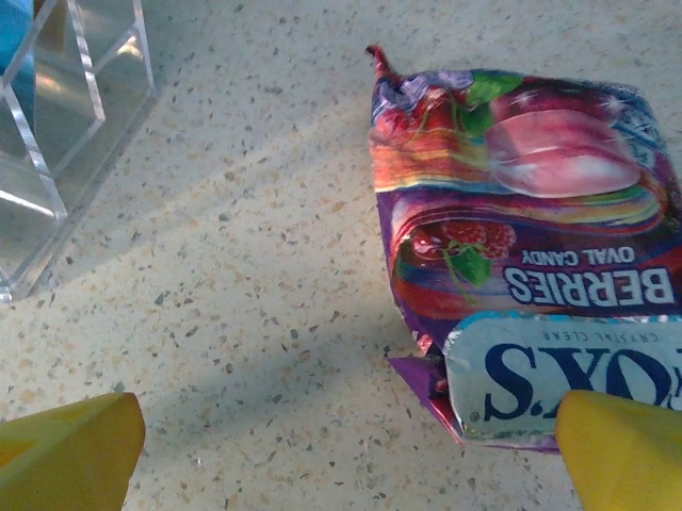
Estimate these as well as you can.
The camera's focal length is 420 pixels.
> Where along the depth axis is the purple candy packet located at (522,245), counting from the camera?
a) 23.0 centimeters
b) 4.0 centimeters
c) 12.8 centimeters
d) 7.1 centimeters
c
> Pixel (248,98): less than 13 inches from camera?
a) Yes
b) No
a
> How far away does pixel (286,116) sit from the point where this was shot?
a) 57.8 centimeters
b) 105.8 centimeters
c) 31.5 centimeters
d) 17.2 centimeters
d
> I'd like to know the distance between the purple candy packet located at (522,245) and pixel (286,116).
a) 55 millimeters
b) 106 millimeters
b
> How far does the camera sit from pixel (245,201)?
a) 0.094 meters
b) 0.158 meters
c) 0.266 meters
b
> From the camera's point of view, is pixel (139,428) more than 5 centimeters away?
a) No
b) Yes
b
